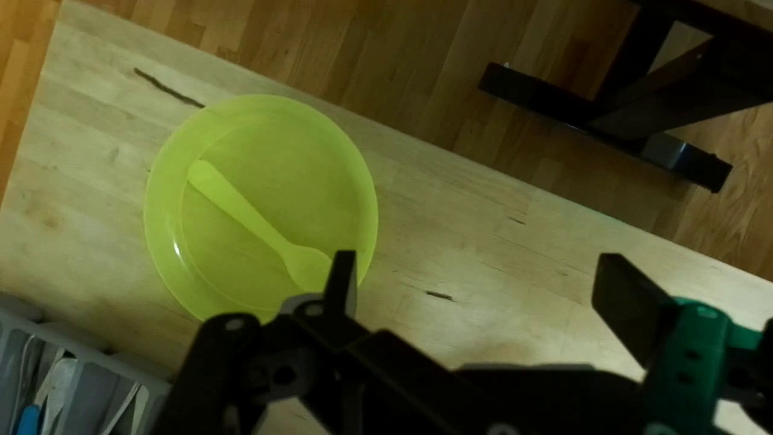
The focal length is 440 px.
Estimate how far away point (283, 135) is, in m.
0.348
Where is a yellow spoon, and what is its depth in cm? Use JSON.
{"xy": [307, 261], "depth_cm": 34.3}
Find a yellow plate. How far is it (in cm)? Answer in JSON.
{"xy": [280, 150], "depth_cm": 34.9}
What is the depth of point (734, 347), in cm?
10.9
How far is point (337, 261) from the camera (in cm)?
14.5
